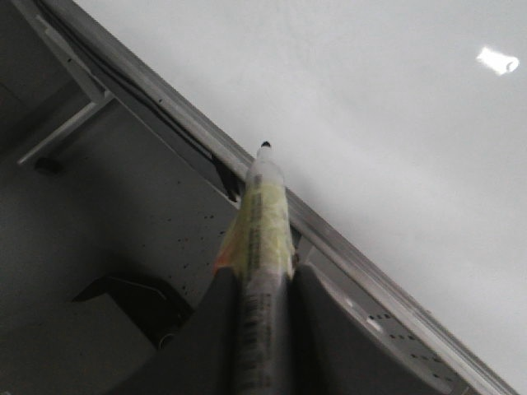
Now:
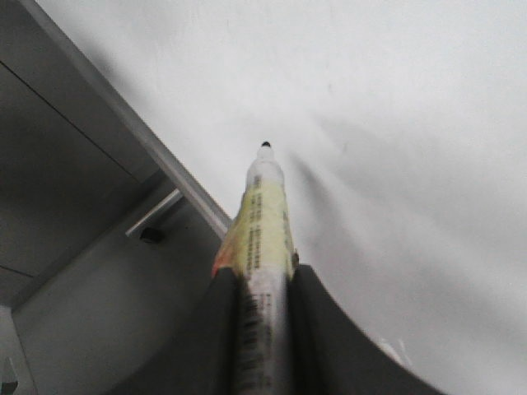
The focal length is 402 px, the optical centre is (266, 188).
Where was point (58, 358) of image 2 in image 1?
out of view
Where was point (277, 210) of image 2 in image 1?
moved
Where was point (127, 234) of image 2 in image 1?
[18, 164]
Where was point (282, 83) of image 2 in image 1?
out of view
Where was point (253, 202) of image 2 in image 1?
moved
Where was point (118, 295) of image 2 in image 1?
[12, 228]
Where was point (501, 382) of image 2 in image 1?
[369, 160]
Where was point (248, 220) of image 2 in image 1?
moved
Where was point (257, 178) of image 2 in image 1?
moved
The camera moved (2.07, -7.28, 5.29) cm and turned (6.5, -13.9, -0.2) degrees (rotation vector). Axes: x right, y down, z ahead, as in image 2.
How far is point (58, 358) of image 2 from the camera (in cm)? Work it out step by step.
Match in image 1: out of view, so can't triangulate
Estimated depth ≈ 118.5 cm
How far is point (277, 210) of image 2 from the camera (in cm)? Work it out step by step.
Match in image 1: it moved, so can't triangulate
Estimated depth ≈ 13.7 cm
